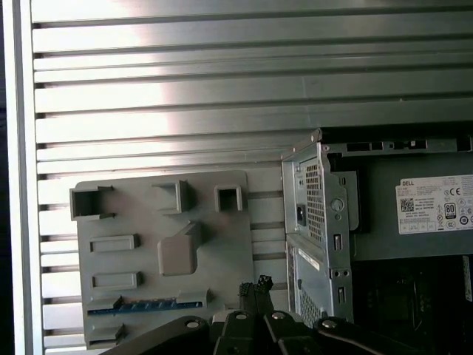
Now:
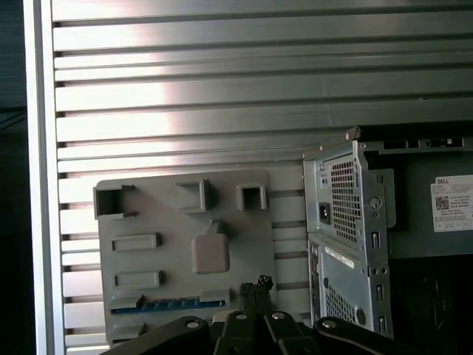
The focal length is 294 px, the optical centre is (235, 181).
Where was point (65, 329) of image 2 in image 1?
[44, 330]
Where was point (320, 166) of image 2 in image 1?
[296, 167]
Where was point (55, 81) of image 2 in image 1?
[35, 83]
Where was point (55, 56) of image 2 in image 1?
[34, 57]
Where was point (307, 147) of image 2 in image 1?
[286, 148]
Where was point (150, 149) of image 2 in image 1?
[129, 150]
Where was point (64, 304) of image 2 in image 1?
[43, 305]
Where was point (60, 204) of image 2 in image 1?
[39, 205]
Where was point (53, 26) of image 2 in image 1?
[33, 28]
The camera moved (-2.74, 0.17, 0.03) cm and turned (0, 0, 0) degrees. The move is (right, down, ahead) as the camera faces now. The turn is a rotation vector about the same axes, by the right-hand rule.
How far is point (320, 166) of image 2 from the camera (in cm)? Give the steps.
In image 1: (296, 167)
Lens distortion: small
With the camera's turn undone = (296, 167) rotated by (0, 0, 0) degrees = (296, 167)
Parallax in x = 296 - 320 = -24 px
Pixels from centre = 296 - 235 = 61 px
Depth = (focal length · move right - pixels from centre · move ahead) / parallax = (294 · (-2.74) - 61 · 0.03) / (-24) = (-805.56 - 1.83) / (-24) = -807.39 / (-24) = 33.6 cm
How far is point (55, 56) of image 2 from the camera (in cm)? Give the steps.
In image 1: (34, 57)
Lens distortion: small
With the camera's turn undone = (34, 57) rotated by (0, 0, 0) degrees = (34, 57)
Parallax in x = 34 - 55 = -21 px
Pixels from centre = 34 - 235 = -201 px
Depth = (focal length · move right - pixels from centre · move ahead) / parallax = (294 · (-2.74) - (-201) · 0.03) / (-21) = (-805.56 - (-6.03)) / (-21) = -799.53 / (-21) = 38.1 cm
